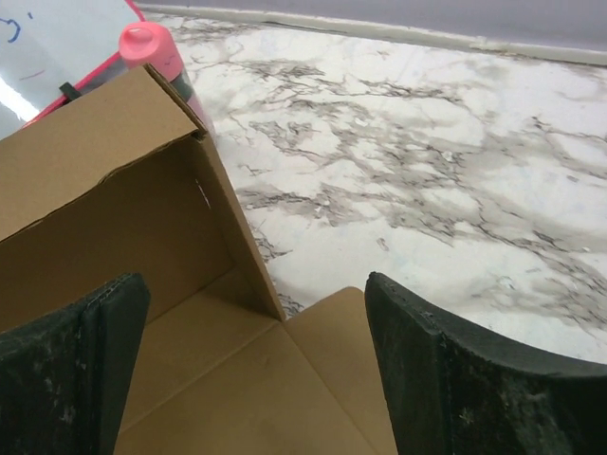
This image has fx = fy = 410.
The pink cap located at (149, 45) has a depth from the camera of 11.8 inches.
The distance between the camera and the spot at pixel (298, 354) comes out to 10.8 inches.
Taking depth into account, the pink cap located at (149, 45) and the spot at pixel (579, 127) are 13.8 inches apart.
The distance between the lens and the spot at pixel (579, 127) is 14.0 inches.
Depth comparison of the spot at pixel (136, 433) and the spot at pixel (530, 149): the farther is the spot at pixel (530, 149).
